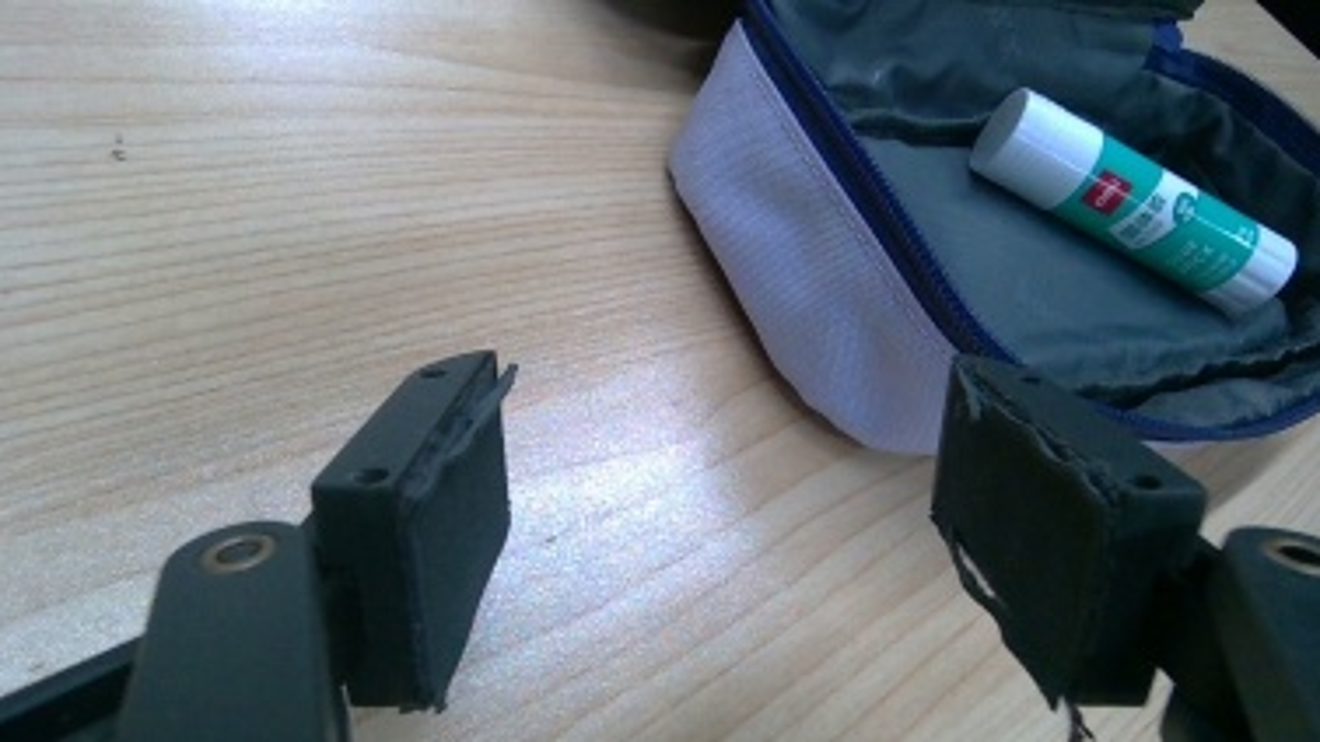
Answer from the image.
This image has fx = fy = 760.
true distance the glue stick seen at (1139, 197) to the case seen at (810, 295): 13.2 centimetres.
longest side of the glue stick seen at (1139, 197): 10.1 centimetres.
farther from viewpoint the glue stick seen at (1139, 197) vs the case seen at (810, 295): The glue stick.
